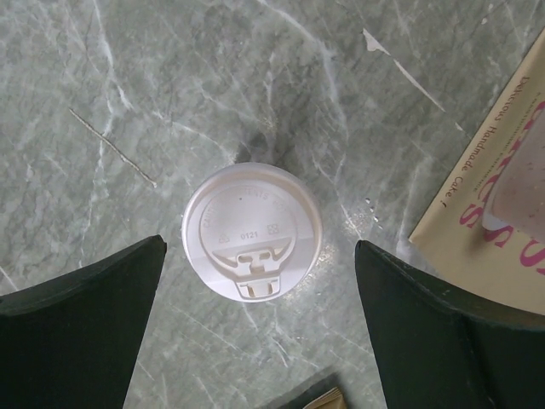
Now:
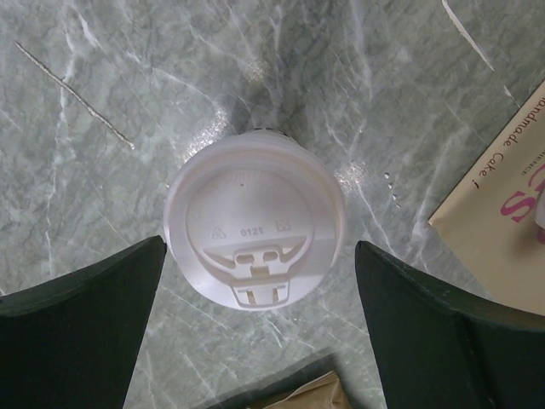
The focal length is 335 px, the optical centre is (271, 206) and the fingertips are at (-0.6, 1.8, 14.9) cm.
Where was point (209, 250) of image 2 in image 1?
[217, 252]
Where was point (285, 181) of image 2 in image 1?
[273, 194]
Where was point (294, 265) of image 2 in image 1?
[283, 262]
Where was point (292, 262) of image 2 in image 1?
[282, 260]
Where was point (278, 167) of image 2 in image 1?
[269, 184]
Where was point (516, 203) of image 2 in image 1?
[470, 213]
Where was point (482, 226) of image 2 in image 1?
[448, 236]
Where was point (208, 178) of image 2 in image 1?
[216, 194]
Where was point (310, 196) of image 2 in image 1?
[293, 205]
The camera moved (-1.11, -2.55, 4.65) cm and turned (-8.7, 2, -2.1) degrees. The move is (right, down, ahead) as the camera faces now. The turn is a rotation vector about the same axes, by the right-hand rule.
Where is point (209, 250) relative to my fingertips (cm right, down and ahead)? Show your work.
Same point in image 1: (217, 252)
Lens distortion: small
Corrected for the turn = (217, 252) rotated by (8.7, -2, 2.1) degrees = (205, 199)
Disparity in y = 199 - 250 = -51 px
Pixels from centre = 199 - 206 = -7 px
Depth = (focal length × move down - pixels from centre × move ahead) / disparity = (335 × (-2.55) - (-7) × 4.65) / (-51) = (-854.25 - (-32.55)) / (-51) = -821.7 / (-51) = 16.1 cm
Right of the camera = (x - centre x) × depth / focal length = (209 - 271) × 16.1 / 335 = -3.0 cm
Down from the camera = (y - centre y) × depth / focal length = (250 - 206) × 16.1 / 335 = 2.1 cm
From the fingertips = (right, down, depth) - fingertips = (-3.0, 2.1, 16.1) - (-0.6, 1.8, 14.9) = (-2.4, 0.3, 1.2) cm
Between the fingers? maybe
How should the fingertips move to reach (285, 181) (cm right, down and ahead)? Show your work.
Same point in image 1: (273, 194)
Lens distortion: small
Corrected for the turn = (273, 194) rotated by (8.7, -2, 2.1) degrees = (263, 142)
Disparity in y = 142 - 181 = -39 px
Pixels from centre = 142 - 206 = -64 px
Depth = (focal length × move down - pixels from centre × move ahead) / disparity = (335 × (-2.55) - (-64) × 4.65) / (-39) = (-854.25 - (-297.6)) / (-39) = -556.65 / (-39) = 14.3 cm
Right of the camera = (x - centre x) × depth / focal length = (285 - 271) × 14.3 / 335 = 0.6 cm
Down from the camera = (y - centre y) × depth / focal length = (181 - 206) × 14.3 / 335 = -1.1 cm
From the fingertips = (right, down, depth) - fingertips = (0.6, -1.1, 14.3) - (-0.6, 1.8, 14.9) = (1.2, -2.9, -0.6) cm
Between the fingers? no
